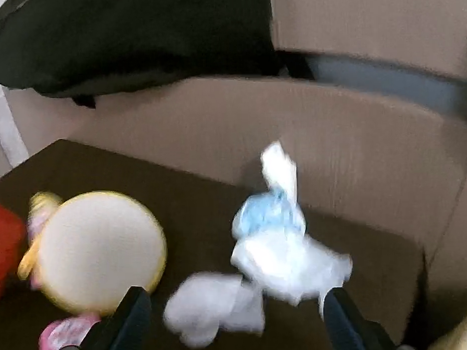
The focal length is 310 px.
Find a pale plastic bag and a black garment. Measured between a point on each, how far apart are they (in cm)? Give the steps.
Pale plastic bag: at (208, 304), depth ≈ 18.4 cm
Black garment: at (175, 2), depth ≈ 19.9 cm
Offset across the image ≈ 22.4 cm
Depth offset = 19.9 - 18.4 = 1.5 cm
Distance = √(offset across the image² + depth offset²) = √(22.4² + 1.5²) = 22.5 cm
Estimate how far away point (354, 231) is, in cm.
24.8
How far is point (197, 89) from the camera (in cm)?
27.0
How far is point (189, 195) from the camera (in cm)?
31.1
